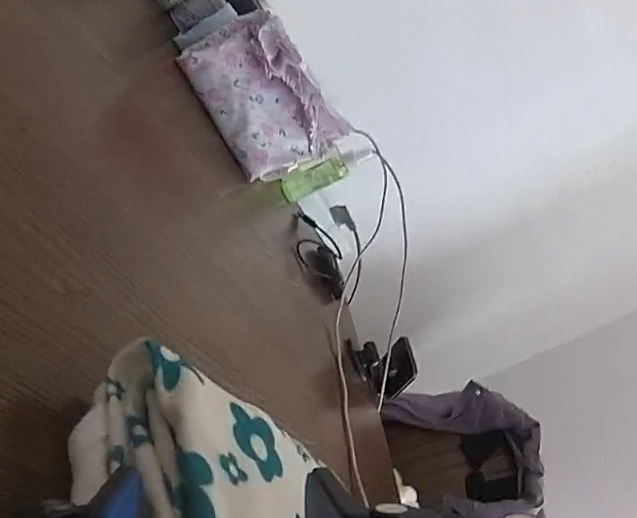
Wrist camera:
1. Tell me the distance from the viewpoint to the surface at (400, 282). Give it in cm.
118.6 centimetres.
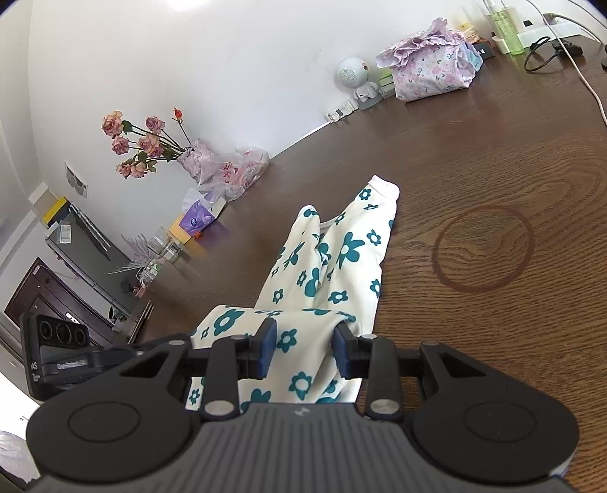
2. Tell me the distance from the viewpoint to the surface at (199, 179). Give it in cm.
100.1 centimetres.
